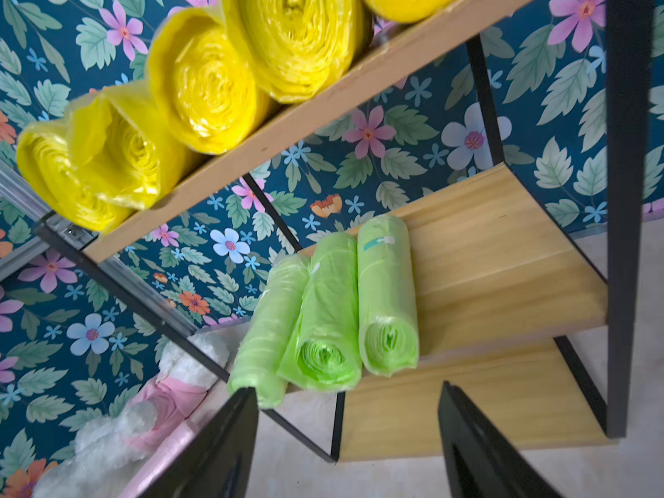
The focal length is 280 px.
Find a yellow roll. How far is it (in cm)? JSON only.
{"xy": [300, 40], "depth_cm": 11.0}
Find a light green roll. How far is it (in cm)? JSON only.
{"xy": [323, 365], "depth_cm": 21.6}
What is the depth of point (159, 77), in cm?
12.1
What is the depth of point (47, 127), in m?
0.137
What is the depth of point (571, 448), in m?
0.257
